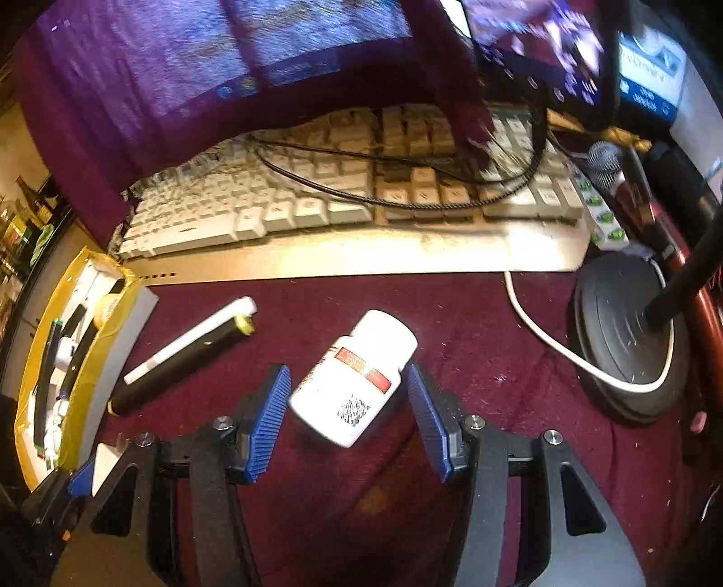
The real-world distance between point column 389, row 281 and point column 388, row 265 is approximately 1.1 centimetres.
From the look of it, point column 333, row 142 is 19.2 centimetres from the camera.
The direct distance between point column 577, row 347 and point column 415, row 309 works out to 9.3 centimetres.
The distance between the lens and point column 415, row 309 is 14.6 centimetres.
Seen from the camera, point column 577, row 347 lies at a depth of 10.5 centimetres.
Point column 412, row 281 sits 15.5 centimetres from the camera.
